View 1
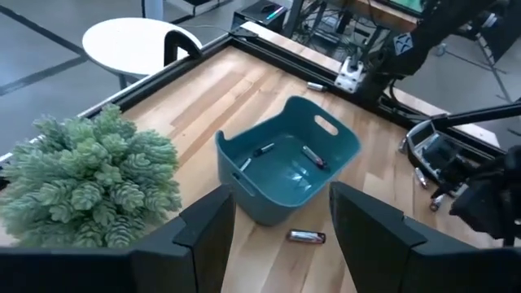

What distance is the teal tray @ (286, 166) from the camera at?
I'd say 442 millimeters.

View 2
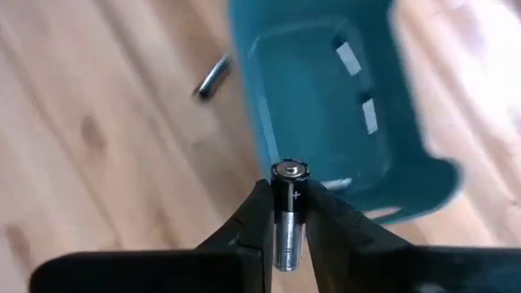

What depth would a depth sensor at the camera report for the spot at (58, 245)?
It's about 254 millimeters away.

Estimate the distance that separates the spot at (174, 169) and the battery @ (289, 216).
Looks like 193 millimeters.

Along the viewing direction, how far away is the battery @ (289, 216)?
I'd estimate 94 millimeters.

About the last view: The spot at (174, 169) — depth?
The spot at (174, 169) sits about 264 millimeters away.

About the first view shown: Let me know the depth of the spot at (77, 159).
I'd estimate 204 millimeters.

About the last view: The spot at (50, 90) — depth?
Its depth is about 264 millimeters.

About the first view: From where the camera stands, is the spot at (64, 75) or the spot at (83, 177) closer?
It's the spot at (83, 177).

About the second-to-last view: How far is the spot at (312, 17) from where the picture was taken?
Approximately 2824 millimeters.

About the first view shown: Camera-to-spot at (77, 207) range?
The spot at (77, 207) sits about 198 millimeters away.

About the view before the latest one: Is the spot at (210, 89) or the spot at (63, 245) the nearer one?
It's the spot at (63, 245).

